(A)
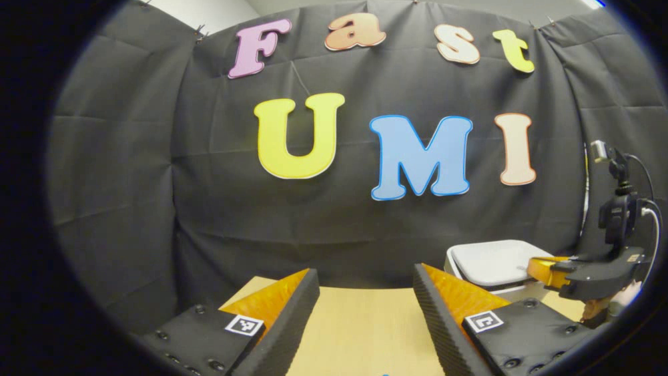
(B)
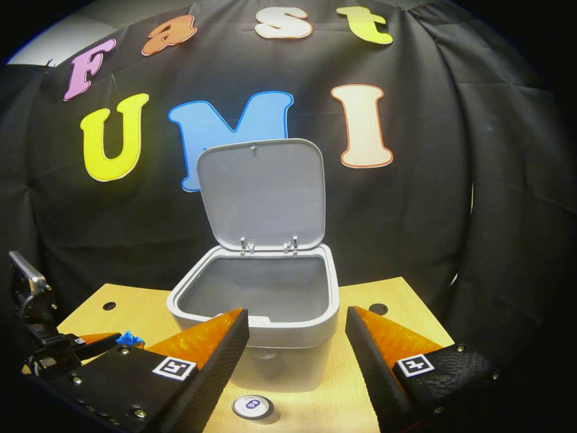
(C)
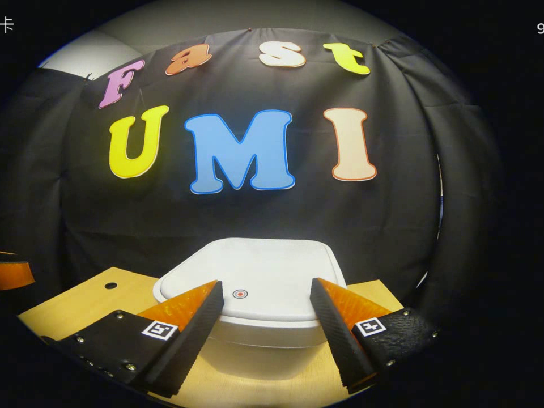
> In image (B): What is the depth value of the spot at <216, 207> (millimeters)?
344 mm.
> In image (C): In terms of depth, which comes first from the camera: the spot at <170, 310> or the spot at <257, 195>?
The spot at <170, 310>.
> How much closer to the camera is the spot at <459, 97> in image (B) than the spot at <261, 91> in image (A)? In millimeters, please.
294 mm.
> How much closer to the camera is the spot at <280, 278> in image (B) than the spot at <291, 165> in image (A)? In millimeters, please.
390 mm.
